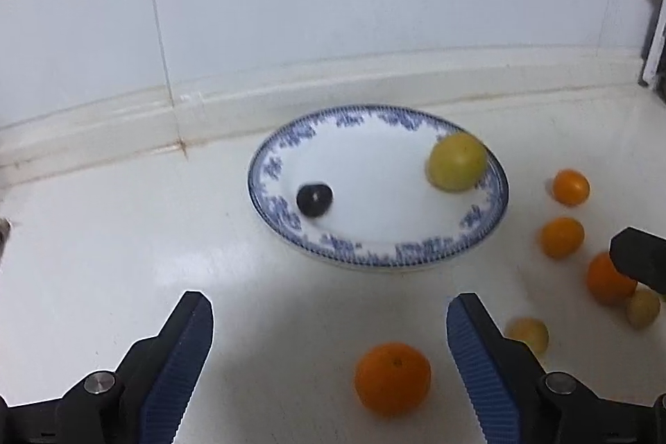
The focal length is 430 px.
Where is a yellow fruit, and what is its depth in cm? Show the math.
Position in the image: (459, 158)
Edges: (443, 190), (471, 134)
Size in pixels = √((471 − 443)² + (190 − 134)²) = 63 px
True size ≈ 5.1 cm
Depth = focal length × true size ÷ size in pixels = 430 × 5.1 ÷ 63 = 34.8 cm
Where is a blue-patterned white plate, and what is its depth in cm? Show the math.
Position in the image: (386, 217)
Edges: (248, 178), (508, 194)
Size in pixels = √((508 − 248)² + (194 − 178)²) = 260 px
True size ≈ 21.5 cm
Depth = focal length × true size ÷ size in pixels = 430 × 21.5 ÷ 260 = 35.6 cm
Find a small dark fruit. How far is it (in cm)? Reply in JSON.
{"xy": [313, 198], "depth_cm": 31.8}
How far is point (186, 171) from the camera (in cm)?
38.2
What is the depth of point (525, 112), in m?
0.473
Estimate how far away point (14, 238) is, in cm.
30.9
